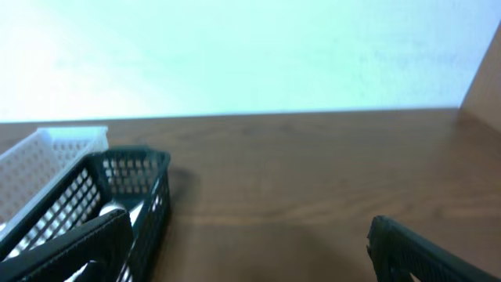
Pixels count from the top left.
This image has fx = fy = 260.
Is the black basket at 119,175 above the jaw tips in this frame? Yep.
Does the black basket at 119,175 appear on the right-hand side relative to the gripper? nope
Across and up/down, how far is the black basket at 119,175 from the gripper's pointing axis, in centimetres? Go 19.2 cm to the left and 13.1 cm down.
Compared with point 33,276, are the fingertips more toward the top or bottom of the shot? The fingertips are nearer the top of the shot than point 33,276.
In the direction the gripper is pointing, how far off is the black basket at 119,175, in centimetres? It's 24.5 cm.
